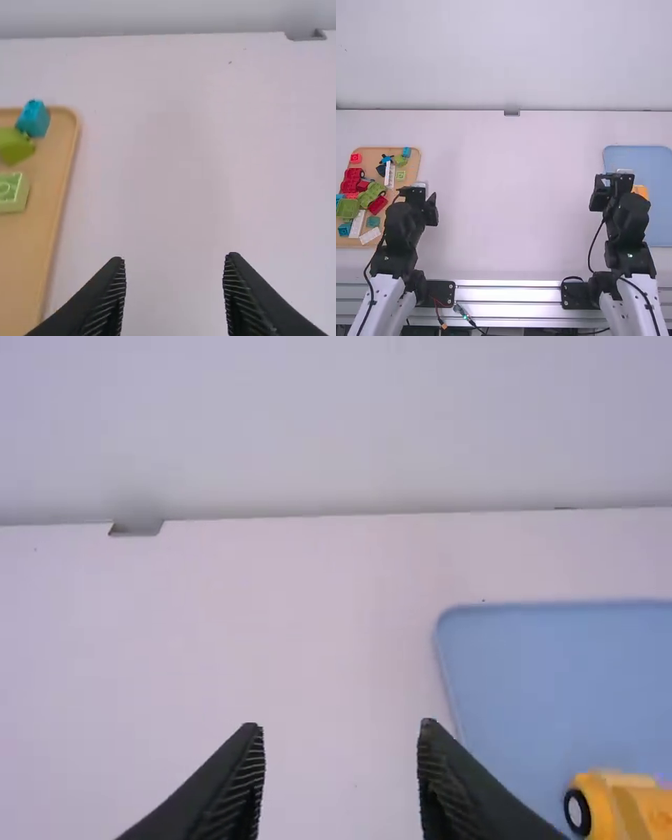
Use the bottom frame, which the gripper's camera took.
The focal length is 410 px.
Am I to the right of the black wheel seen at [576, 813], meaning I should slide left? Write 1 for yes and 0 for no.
0
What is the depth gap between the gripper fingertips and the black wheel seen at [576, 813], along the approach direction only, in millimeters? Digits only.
112
